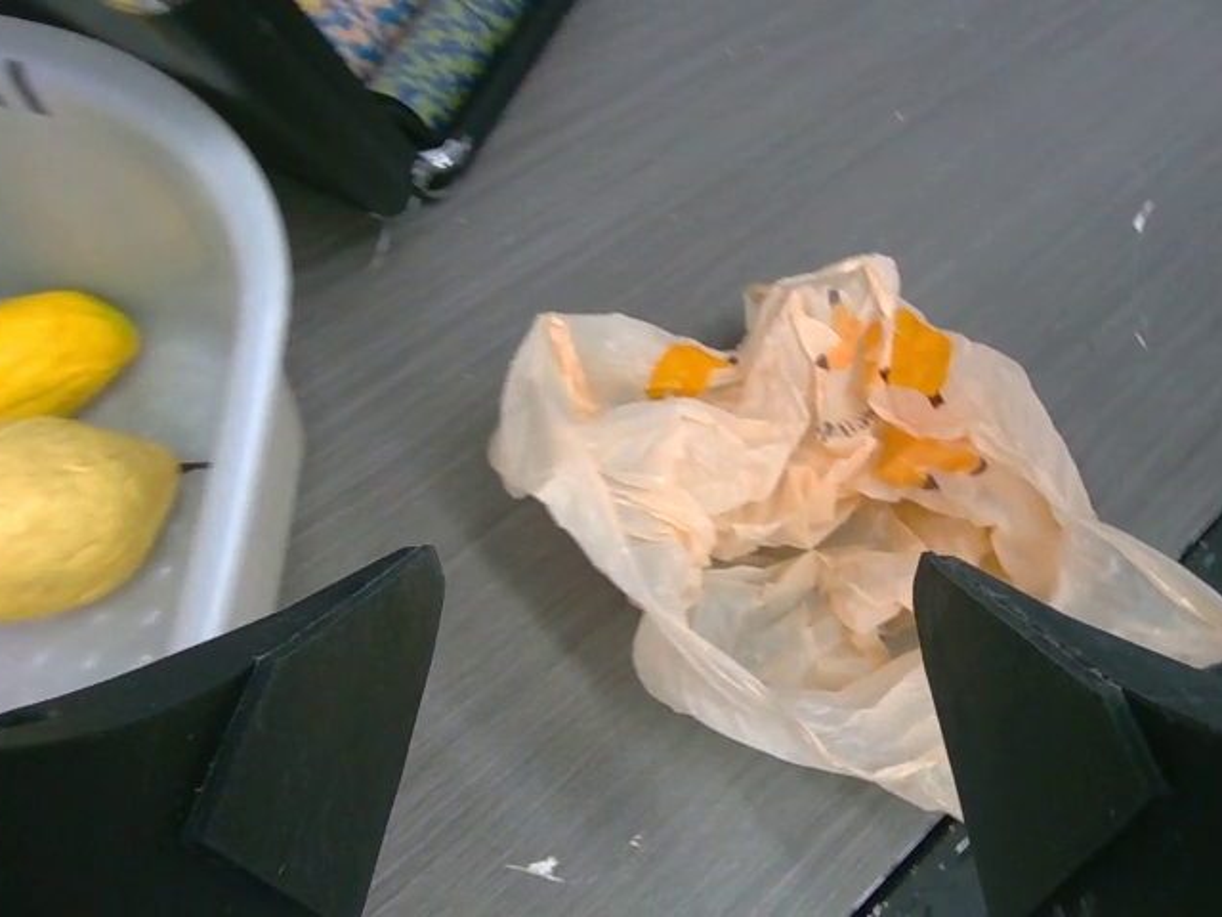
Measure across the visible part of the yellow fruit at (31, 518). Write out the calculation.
Physical span ≈ 6.7 cm
Edge pixels: (13, 423), (51, 614)
Span in pixels = sqrt((51 - 13)^2 + (614 - 423)^2) = 195 px
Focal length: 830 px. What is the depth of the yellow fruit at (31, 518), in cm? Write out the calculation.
Depth = focal length * physical span / span in pixels = 830 * 6.7 / 195 = 28.5 cm
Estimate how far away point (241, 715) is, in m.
0.082
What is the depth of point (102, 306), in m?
0.331
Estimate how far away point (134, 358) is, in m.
0.353
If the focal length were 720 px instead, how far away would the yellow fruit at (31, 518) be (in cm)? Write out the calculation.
Depth = focal length * physical span / span in pixels = 720 * 6.7 / 195 = 24.7 cm
